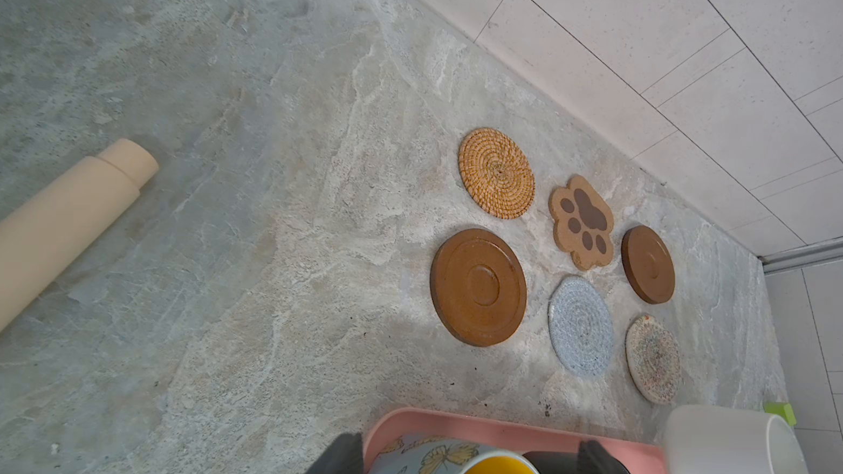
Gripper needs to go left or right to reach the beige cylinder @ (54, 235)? left
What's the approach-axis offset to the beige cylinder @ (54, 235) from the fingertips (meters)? 0.121 m
